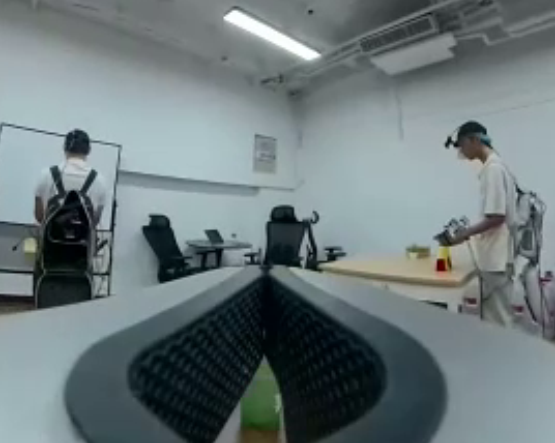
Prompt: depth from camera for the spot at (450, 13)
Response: roughly 256 centimetres

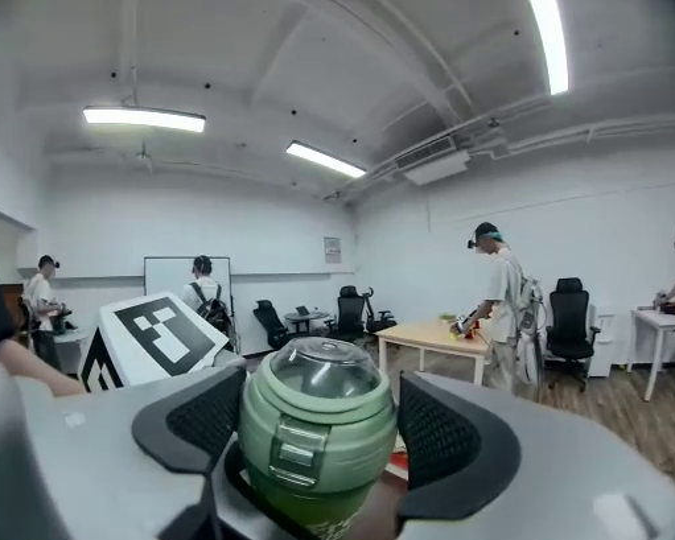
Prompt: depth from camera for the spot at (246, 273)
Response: roughly 311 centimetres

